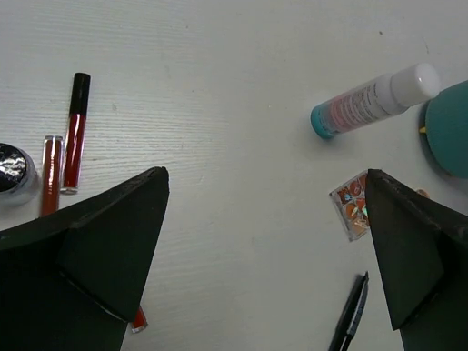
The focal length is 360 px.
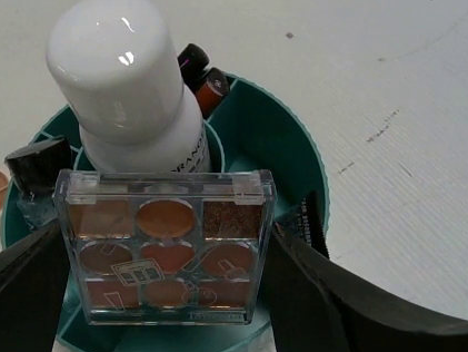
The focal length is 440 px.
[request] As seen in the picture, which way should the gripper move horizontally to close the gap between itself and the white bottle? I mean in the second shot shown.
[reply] left
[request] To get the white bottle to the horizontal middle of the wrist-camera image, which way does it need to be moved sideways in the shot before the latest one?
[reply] left
